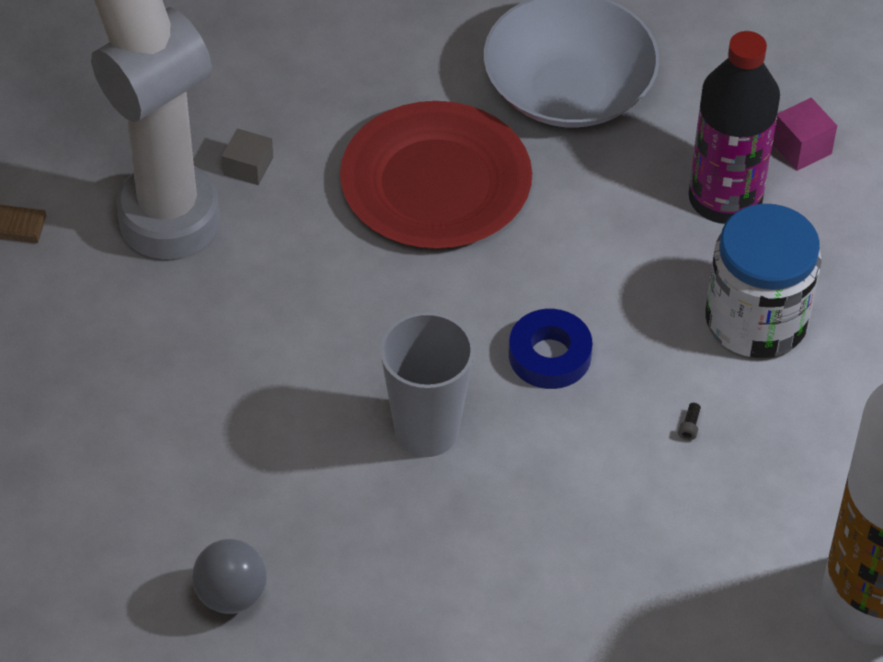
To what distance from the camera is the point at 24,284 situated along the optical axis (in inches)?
87.30

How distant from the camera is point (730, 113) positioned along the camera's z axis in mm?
2156

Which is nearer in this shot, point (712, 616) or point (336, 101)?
point (712, 616)

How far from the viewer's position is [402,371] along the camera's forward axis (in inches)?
82.70

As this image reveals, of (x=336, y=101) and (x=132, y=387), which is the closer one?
(x=132, y=387)

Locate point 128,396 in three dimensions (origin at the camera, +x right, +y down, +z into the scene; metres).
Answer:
(-0.253, 0.053, 2.150)

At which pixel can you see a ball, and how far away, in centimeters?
(229,576), 198.8 centimeters

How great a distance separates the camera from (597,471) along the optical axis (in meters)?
2.111

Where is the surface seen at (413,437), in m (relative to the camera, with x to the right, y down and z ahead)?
(-0.022, 0.084, 2.093)

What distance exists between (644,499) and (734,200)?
0.966 feet

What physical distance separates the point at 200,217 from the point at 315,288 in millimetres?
112

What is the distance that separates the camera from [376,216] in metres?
2.249

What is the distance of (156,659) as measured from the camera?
2005 mm

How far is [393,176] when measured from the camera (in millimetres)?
2286

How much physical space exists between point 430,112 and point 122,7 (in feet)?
1.207

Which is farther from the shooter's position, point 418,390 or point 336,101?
point 336,101

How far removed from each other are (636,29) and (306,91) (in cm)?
29.6

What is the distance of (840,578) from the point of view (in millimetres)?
1985

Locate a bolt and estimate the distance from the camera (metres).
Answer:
[690, 423], 2.120 metres
